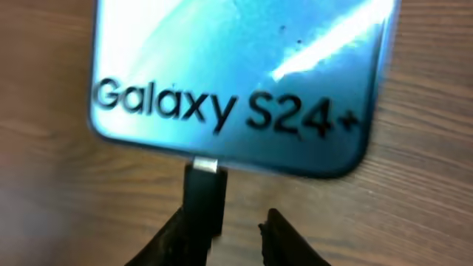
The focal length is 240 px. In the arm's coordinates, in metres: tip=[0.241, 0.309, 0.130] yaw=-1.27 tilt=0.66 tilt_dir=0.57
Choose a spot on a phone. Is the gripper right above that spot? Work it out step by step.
Phone: at (236, 67)
Where the gripper would land: (264, 197)
Error right in the picture ≈ 0.011 m (measured in the arm's xy plane; from this camera angle, the point appears left of the landing spot)
Error up in the picture ≈ 0.041 m
Picture right, in the arm's axes = (cos(yaw), sin(yaw)) = (cos(-1.27), sin(-1.27)) = (0.296, -0.955)
Picture up, in the arm's axes = (-sin(yaw), cos(yaw)) = (0.955, 0.296)
Move = error right × picture right + error up × picture up = 0.011 × (0.296, -0.955) + 0.041 × (0.955, 0.296) = (0.042, 0.002) m
Target = tip + move = (0.241, 0.309) + (0.042, 0.002) = (0.283, 0.311) m
Length of the move = √(0.042² + 0.002²) = 0.042 m
Lined up (within 0.02 m)? 0.042 ≥ 0.02, so no
